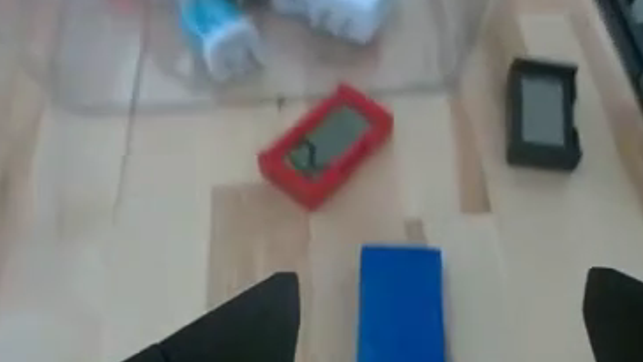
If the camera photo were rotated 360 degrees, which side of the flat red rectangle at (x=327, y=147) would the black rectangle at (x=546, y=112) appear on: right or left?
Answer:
Right
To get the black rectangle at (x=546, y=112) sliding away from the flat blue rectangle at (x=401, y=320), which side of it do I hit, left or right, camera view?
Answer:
Left
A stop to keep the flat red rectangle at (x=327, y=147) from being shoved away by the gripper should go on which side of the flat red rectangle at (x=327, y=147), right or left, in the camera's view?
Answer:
Left
